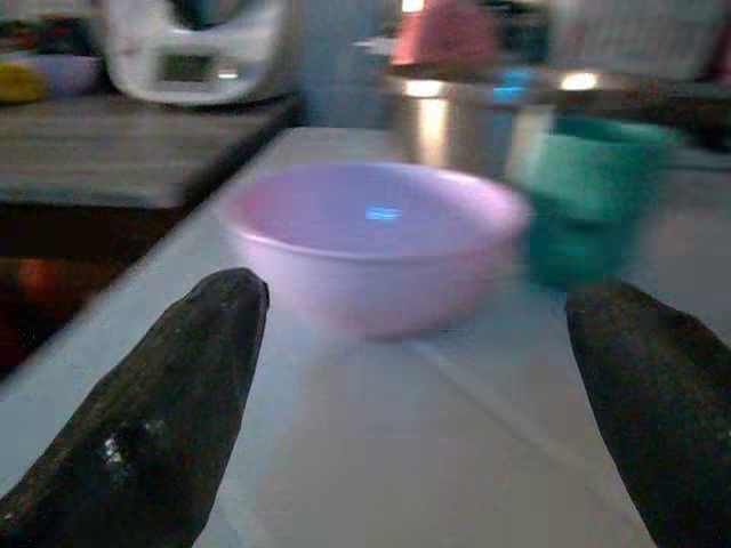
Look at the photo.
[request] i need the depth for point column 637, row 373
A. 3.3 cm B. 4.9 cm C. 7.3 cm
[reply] C
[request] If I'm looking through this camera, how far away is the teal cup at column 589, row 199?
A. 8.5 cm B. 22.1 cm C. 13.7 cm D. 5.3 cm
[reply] B
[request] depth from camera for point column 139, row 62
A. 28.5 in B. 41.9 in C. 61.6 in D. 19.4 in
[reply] A
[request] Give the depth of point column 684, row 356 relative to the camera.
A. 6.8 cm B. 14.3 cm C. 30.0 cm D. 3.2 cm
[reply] A
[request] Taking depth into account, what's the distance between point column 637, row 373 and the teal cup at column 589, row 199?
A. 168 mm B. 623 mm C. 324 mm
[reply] A
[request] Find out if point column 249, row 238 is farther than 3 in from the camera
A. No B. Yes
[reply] B
